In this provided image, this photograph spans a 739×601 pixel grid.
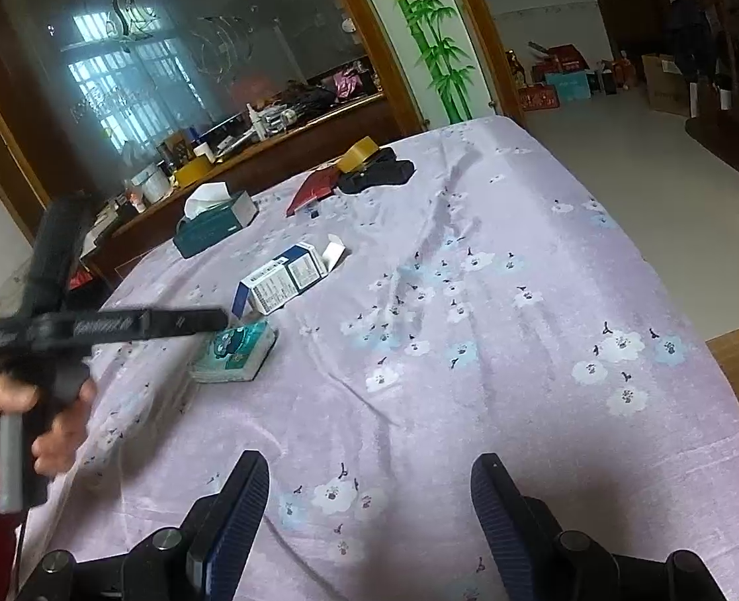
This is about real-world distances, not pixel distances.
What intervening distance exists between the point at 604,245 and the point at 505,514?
0.837ft

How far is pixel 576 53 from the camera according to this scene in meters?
3.075

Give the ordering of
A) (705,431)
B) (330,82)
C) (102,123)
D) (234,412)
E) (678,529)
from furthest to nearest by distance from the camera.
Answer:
(102,123), (330,82), (234,412), (705,431), (678,529)

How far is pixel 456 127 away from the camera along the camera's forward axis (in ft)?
2.285

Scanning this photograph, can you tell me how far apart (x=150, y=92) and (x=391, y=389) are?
1.270 meters

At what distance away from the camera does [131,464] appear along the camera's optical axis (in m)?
0.291

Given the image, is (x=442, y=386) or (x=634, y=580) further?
(x=442, y=386)

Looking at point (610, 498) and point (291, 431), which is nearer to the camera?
point (610, 498)

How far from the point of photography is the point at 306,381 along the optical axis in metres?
0.285

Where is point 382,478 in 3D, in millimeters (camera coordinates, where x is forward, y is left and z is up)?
(195, -7, -91)

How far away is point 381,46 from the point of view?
31.96 inches

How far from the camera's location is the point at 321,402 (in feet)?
0.857

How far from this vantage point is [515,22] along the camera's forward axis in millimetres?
3187

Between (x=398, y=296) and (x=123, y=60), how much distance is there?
1.305 meters

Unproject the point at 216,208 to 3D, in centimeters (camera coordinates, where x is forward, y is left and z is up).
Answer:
(67.0, 26.8, 16.7)

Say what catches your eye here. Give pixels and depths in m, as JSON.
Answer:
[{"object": "yellow tape roll", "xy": [359, 152], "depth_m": 0.637}, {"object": "green tissue box", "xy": [214, 220], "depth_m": 0.665}, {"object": "red wallet", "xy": [313, 190], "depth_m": 0.625}]

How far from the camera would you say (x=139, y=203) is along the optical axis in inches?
43.34

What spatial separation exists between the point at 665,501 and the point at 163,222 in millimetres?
1252
